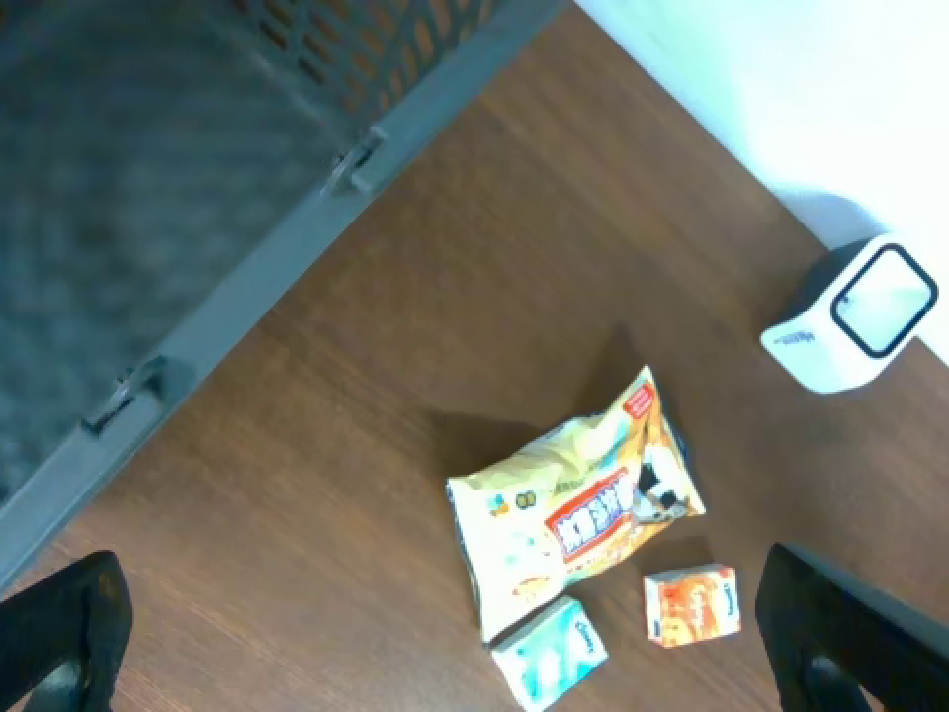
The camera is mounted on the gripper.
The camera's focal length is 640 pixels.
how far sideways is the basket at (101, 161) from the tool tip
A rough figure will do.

232 millimeters to the left

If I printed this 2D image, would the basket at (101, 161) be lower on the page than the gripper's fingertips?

no

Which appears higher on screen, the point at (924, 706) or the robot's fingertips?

the robot's fingertips

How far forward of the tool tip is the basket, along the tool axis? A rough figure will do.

367 millimeters

